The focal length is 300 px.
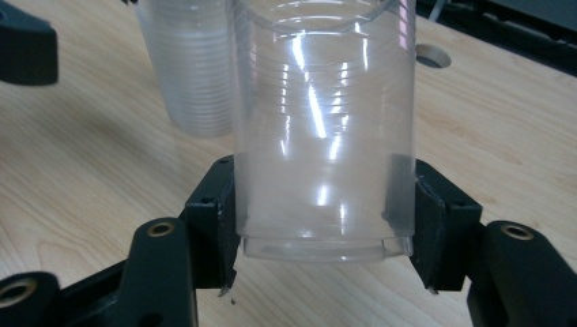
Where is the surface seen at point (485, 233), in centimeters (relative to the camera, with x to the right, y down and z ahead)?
(4.6, 1.6, 6.8)

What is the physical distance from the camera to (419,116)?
28.6 cm

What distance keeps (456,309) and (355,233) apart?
157mm

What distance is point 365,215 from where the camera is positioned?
7.5 centimetres

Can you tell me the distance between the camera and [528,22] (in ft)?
5.32

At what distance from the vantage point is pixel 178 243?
0.206 feet

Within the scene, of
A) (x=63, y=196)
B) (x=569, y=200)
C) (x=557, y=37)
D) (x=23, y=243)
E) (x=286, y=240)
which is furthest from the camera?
(x=557, y=37)

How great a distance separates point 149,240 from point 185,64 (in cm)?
15.1

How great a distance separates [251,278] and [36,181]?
0.17 m

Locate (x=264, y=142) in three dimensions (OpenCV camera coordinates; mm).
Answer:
(-6, -5, 76)

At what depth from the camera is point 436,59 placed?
1.219 feet

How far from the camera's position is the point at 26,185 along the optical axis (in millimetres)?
204

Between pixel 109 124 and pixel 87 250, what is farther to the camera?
pixel 109 124

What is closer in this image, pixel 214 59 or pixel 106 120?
pixel 214 59

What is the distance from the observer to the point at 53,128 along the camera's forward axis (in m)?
0.24

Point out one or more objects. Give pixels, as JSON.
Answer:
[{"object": "single cup", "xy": [324, 128]}]

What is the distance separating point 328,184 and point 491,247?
0.124ft

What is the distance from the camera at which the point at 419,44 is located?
0.37 m
